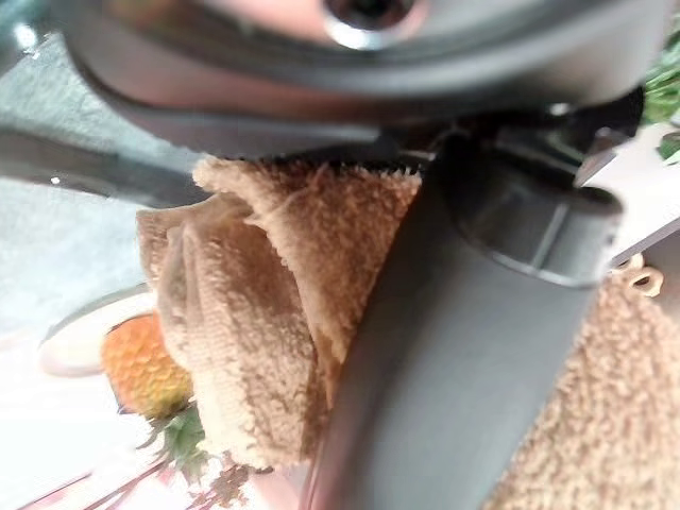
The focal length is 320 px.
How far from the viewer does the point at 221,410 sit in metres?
0.09

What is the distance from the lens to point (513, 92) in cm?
5.0

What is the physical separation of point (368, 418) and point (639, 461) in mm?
68

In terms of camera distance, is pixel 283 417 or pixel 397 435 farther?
pixel 283 417

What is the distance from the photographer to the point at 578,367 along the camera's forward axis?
8.0 cm

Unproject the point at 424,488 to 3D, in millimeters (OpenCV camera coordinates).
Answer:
(13, 42, 61)

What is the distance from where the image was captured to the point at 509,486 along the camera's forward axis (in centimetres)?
7.3

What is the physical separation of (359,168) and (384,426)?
5.8 centimetres

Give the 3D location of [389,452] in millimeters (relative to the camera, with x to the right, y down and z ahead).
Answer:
(7, 35, 61)

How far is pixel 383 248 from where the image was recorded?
0.08 metres

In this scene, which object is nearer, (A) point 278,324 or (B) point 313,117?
(B) point 313,117

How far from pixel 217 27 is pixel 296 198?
41 millimetres

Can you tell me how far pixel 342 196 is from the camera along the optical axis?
82 millimetres

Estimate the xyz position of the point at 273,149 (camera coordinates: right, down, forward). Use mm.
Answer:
(-16, -24, 65)

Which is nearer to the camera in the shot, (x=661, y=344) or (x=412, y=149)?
(x=412, y=149)

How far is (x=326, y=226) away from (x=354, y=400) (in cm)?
4.1

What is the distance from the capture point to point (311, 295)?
0.08 metres

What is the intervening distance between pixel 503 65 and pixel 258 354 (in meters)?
0.08

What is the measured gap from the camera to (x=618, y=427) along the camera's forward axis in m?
0.08

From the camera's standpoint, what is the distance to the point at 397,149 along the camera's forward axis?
0.06 m
